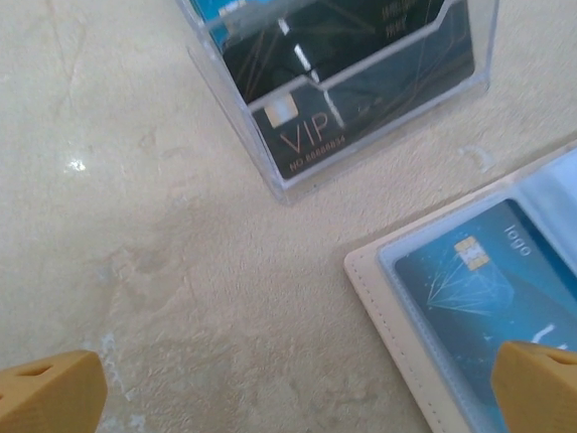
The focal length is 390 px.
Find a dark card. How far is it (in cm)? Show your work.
Location: (378, 65)
Edge pixels: (266, 148), (469, 40)
Size in the image = √((469 - 266)² + (148 - 40)²) = 230 px
True size ≈ 8.8 cm
Depth = focal length × true size / size in the image = 390 × 8.8 / 230 = 14.9 cm
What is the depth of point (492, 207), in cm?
14.7
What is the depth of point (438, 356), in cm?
13.4
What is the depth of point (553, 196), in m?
0.15
